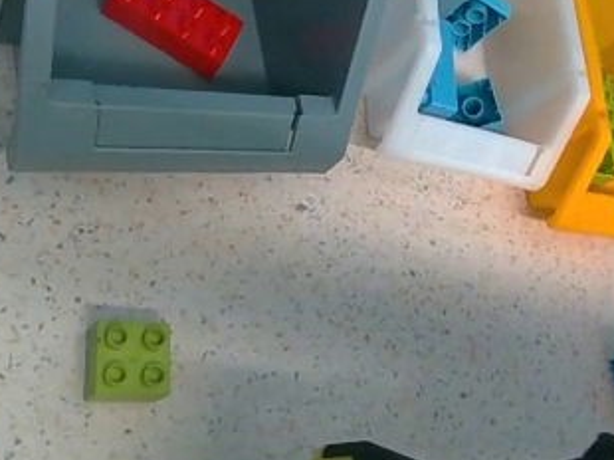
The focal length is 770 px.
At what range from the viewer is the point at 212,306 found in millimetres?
380

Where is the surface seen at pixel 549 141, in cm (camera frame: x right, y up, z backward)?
(14.8, 5.4, -45.7)

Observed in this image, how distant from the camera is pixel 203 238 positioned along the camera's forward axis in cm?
38.9

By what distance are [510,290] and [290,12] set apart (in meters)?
0.212

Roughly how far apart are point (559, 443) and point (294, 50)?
0.904 feet

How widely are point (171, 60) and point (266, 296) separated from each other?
0.435ft

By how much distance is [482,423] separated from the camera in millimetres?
429

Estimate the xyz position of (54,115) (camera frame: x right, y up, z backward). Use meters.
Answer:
(-0.098, 0.045, -0.312)

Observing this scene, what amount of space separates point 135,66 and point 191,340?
142 millimetres

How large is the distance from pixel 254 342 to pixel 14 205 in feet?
0.413

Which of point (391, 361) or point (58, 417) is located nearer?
point (58, 417)

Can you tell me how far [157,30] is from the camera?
0.397 m

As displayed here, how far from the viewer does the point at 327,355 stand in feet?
1.309

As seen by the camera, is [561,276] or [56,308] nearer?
[56,308]

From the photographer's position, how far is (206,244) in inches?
15.32

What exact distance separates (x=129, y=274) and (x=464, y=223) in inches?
8.22

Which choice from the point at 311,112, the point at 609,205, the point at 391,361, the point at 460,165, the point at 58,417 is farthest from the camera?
the point at 609,205

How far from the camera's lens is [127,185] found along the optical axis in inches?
14.97

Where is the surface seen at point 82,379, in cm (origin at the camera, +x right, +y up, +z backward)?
(-9.6, -6.4, -34.2)

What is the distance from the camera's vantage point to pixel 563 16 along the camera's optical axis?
1.512 ft

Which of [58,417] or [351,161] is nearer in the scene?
[58,417]

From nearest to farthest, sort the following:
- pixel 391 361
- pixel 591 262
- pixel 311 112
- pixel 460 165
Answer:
pixel 311 112 → pixel 391 361 → pixel 460 165 → pixel 591 262

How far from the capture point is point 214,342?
0.374 meters
